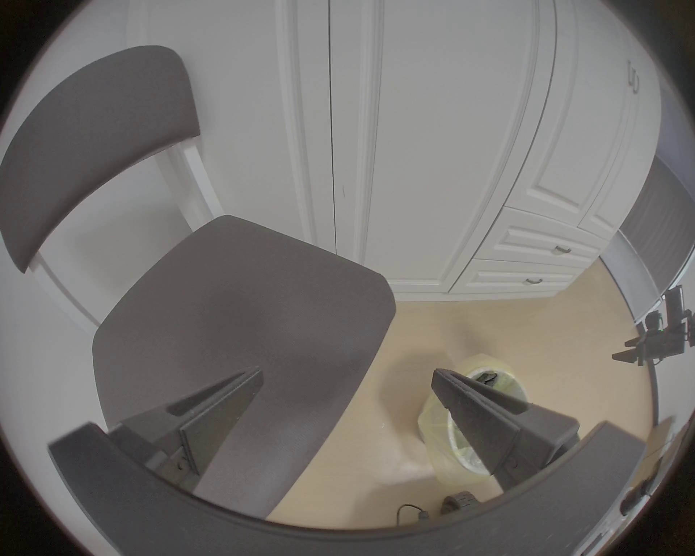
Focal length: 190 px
camera range to pixel column 394, row 246 (m) ... 0.470
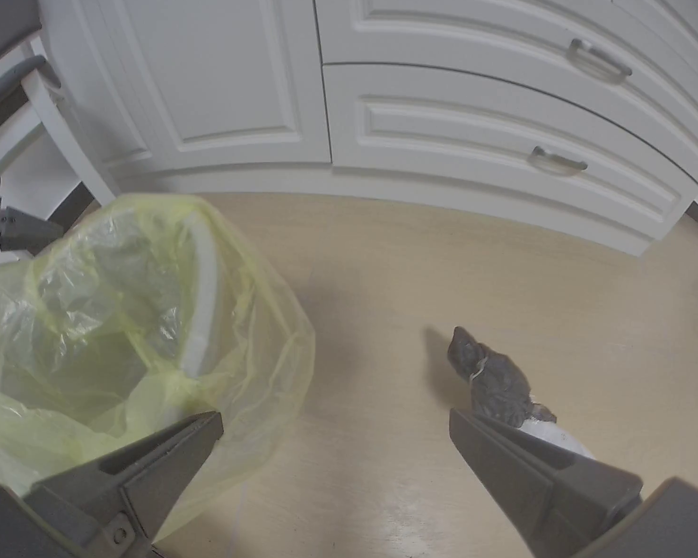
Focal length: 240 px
camera range to pixel column 392, row 205 (m) ... 0.495
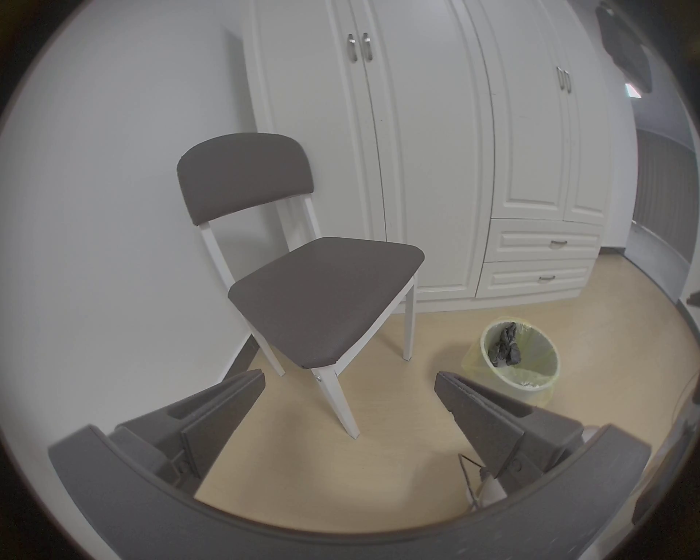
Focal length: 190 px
camera range to pixel column 444, row 345 (m) ... 0.684
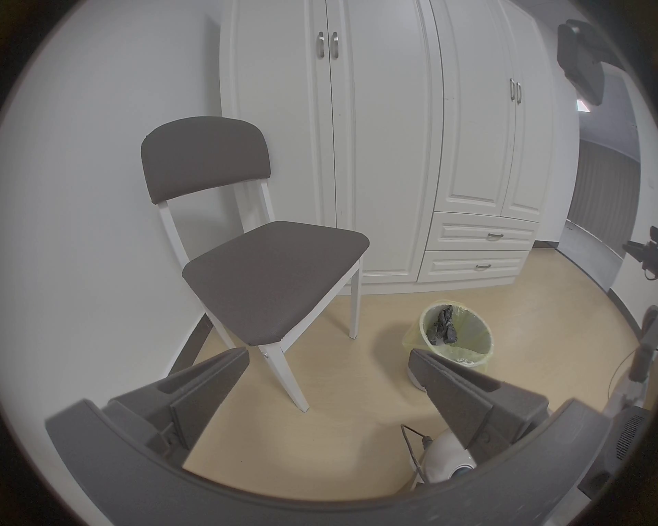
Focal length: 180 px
camera range to pixel column 392, row 413 (m) ... 0.426
